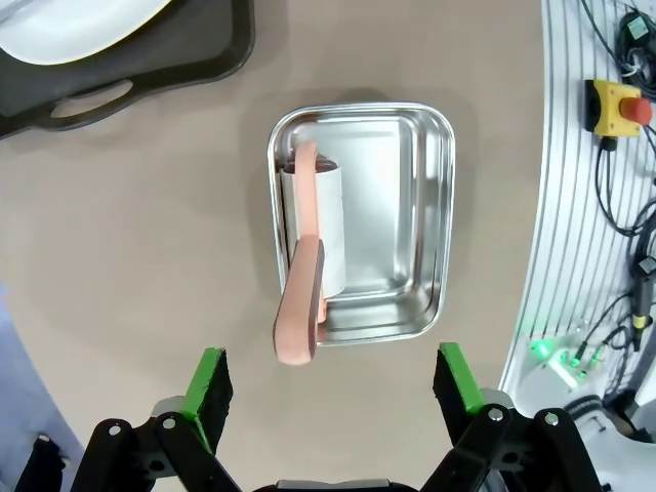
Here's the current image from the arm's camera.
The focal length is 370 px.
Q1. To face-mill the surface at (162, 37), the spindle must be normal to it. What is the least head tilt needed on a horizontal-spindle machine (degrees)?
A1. 89 degrees.

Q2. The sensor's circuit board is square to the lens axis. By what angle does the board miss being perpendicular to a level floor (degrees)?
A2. 67 degrees.

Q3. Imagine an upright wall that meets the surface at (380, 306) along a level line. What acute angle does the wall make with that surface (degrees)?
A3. 11 degrees.

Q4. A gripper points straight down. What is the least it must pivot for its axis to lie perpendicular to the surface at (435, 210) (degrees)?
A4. 87 degrees.

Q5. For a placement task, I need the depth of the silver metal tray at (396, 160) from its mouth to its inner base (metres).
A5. 0.056 m.

